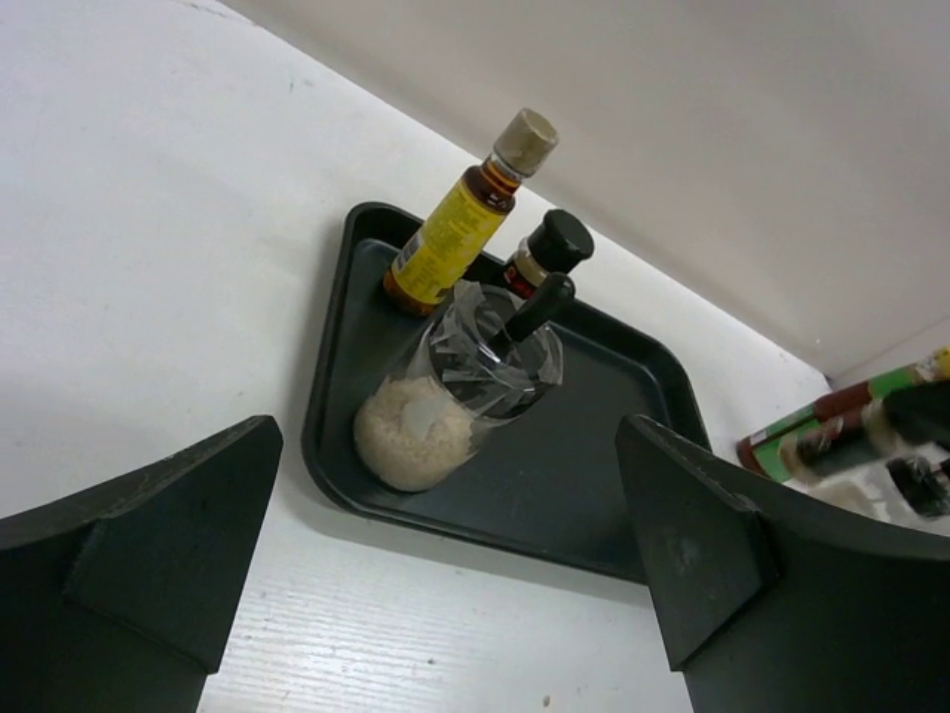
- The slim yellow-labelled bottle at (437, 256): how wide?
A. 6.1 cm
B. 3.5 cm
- B
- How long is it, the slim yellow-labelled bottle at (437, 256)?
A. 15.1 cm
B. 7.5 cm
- A
